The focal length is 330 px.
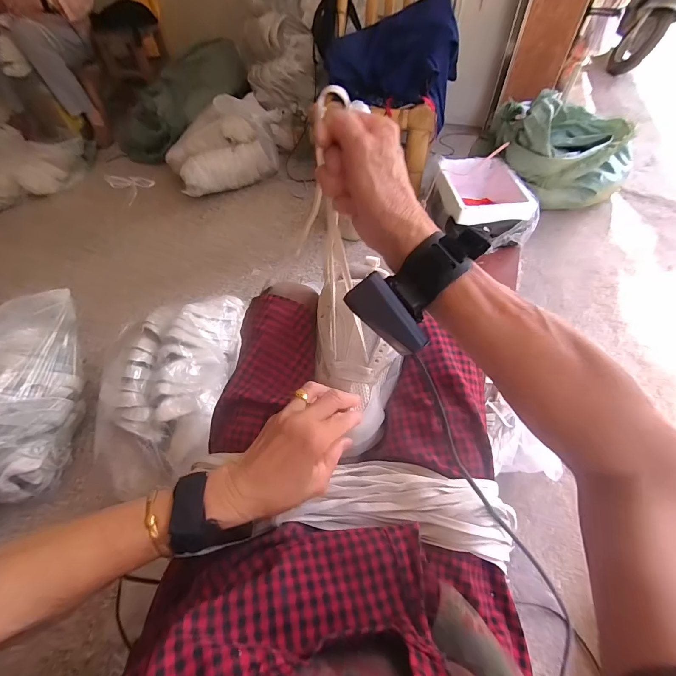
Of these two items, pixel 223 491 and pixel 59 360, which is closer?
pixel 223 491

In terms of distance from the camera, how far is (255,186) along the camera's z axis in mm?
1476

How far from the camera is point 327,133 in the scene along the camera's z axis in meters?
0.258

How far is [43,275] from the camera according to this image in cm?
125.2

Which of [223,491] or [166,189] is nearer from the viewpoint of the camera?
[223,491]

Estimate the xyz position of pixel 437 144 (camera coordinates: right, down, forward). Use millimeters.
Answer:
(514, -1002, 1688)

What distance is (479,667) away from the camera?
0.238 metres

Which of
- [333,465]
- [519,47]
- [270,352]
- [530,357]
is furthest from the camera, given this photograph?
[519,47]

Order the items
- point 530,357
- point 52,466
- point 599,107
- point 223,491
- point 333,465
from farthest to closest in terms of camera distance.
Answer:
point 599,107
point 52,466
point 333,465
point 223,491
point 530,357

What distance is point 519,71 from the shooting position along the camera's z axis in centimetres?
146.3

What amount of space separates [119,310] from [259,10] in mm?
1359

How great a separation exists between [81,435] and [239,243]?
867mm

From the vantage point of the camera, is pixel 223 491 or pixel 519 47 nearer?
pixel 223 491

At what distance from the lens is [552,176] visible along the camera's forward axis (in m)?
1.157

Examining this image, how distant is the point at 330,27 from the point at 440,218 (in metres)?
0.808

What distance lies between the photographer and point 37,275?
1.238 m

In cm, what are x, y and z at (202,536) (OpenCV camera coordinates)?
(-10.5, 15.4, 25.4)

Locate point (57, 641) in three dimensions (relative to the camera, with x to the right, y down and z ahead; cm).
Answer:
(-50.6, 54.9, 58.9)

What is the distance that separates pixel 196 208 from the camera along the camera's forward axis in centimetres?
138.7

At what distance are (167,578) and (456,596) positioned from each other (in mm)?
270

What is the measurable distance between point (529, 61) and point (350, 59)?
0.854 metres

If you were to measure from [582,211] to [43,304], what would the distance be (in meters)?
1.795

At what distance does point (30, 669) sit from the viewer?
0.563 m
